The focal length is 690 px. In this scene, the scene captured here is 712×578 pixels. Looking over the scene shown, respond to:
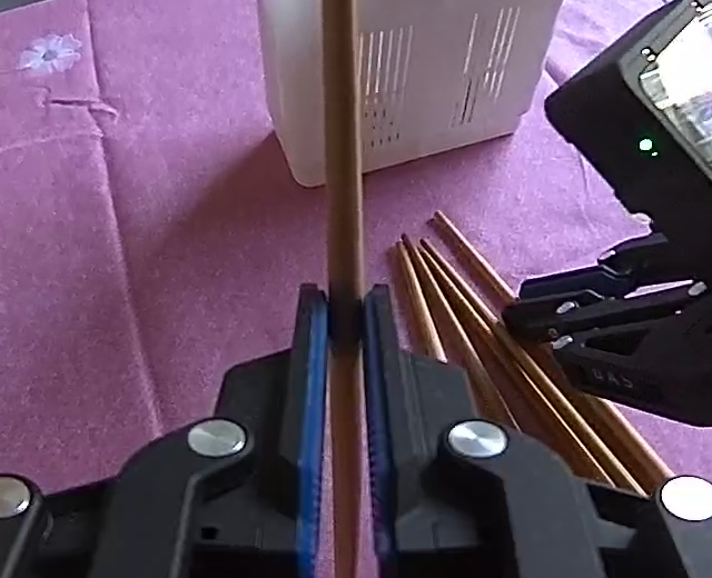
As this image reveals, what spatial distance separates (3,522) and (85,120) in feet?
1.097

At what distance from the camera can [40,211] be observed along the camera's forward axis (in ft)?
1.068

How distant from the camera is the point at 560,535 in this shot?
2.75 inches

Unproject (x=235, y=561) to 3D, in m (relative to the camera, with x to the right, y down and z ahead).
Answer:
(-0.013, 0.032, 0.074)

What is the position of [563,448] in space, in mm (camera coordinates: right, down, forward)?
(85, 69, 274)

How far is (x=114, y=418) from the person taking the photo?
0.274 m

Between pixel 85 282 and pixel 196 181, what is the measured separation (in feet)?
0.257

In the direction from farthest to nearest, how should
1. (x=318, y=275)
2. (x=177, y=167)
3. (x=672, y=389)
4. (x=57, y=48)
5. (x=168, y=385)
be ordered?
(x=57, y=48) → (x=177, y=167) → (x=318, y=275) → (x=168, y=385) → (x=672, y=389)

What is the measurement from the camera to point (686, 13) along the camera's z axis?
17.4 centimetres

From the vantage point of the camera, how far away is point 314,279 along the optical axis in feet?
1.031

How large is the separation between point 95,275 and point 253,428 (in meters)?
0.245

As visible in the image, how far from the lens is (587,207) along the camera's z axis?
34.1cm

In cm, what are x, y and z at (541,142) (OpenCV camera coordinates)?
(10.3, -7.8, 36.3)

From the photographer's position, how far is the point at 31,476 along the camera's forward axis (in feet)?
0.847

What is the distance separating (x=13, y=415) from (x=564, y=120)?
0.816 feet

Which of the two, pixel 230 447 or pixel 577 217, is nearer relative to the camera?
pixel 230 447

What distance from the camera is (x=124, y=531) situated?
69mm

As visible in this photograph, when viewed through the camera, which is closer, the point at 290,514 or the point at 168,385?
the point at 290,514

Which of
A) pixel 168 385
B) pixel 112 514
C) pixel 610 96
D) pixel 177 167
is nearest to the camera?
pixel 112 514

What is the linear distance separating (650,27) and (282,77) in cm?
16.0

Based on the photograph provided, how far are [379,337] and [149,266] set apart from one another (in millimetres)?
229

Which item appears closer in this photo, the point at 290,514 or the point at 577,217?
the point at 290,514

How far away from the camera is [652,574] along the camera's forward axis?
7.0cm
